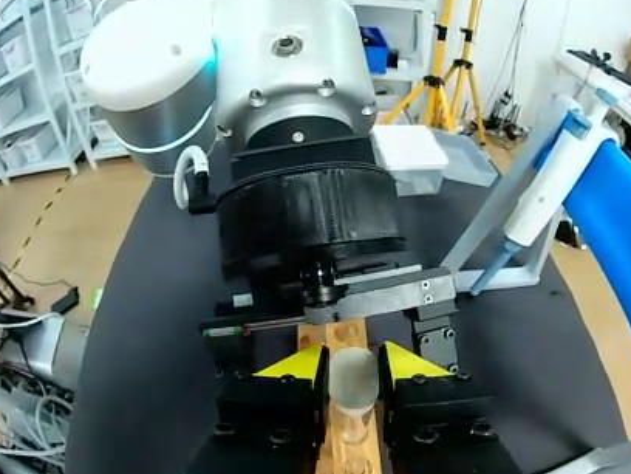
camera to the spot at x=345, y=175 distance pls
About 95 mm.
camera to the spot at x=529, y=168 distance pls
Looks like 245 mm.
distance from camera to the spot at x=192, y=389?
It's about 323 mm away.
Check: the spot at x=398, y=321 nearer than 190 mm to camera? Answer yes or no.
no
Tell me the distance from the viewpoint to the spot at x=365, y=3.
Approximately 1294 mm.
